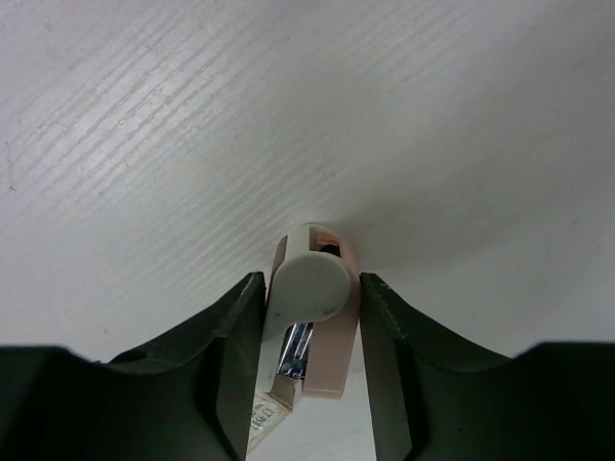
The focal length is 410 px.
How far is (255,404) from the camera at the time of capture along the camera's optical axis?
0.154m

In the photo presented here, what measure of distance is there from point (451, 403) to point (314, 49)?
119 millimetres

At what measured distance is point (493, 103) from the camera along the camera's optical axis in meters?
0.136

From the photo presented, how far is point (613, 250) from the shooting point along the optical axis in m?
0.149

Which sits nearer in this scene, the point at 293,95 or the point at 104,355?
the point at 293,95

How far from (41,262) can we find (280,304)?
0.362 feet

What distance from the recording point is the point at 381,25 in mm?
131

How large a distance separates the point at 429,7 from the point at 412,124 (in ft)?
0.122

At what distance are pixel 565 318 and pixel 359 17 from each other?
13.8 centimetres

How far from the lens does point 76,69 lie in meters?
0.142

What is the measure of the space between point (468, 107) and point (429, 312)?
8.0 cm

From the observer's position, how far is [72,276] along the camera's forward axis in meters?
0.168

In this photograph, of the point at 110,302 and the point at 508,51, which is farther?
the point at 110,302

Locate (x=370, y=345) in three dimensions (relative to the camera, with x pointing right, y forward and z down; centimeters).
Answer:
(1.8, 11.2, 3.2)

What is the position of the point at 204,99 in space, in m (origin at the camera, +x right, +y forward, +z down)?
(-0.036, 0.142, -0.046)

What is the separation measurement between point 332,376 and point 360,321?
0.073ft

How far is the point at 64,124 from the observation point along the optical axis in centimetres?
14.8

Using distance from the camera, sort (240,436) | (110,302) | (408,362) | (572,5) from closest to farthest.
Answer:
(408,362), (240,436), (572,5), (110,302)

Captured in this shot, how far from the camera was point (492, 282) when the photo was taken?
156 millimetres

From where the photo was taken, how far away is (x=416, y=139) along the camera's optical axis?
0.464ft

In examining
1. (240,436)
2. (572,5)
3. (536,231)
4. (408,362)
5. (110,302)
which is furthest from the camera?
(110,302)

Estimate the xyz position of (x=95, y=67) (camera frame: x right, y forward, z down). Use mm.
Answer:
(-75, 141, -58)

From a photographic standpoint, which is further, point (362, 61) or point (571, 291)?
point (571, 291)
